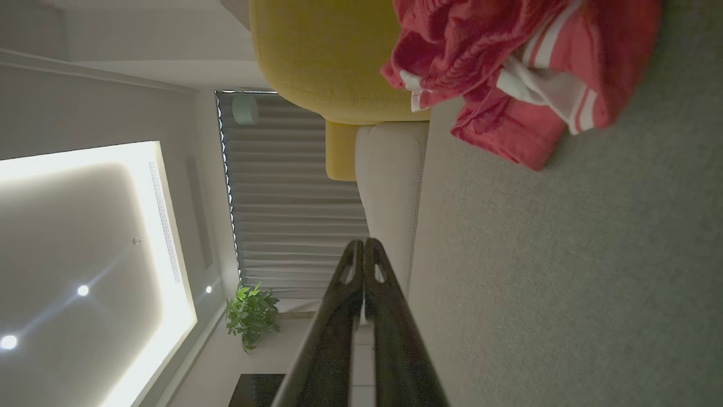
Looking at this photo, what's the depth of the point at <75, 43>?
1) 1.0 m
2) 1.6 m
2
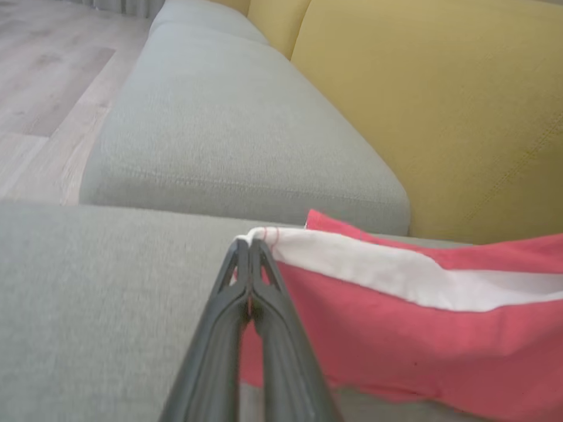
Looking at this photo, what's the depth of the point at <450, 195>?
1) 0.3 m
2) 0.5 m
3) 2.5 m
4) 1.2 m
2
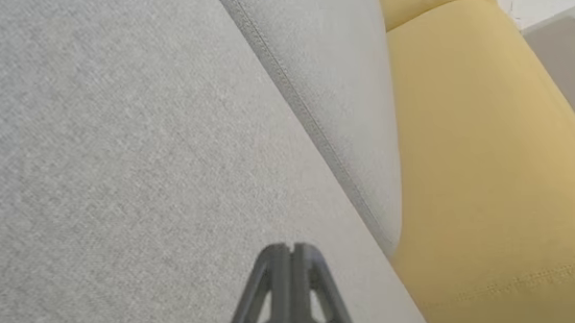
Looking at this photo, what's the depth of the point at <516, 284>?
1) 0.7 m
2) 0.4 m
1
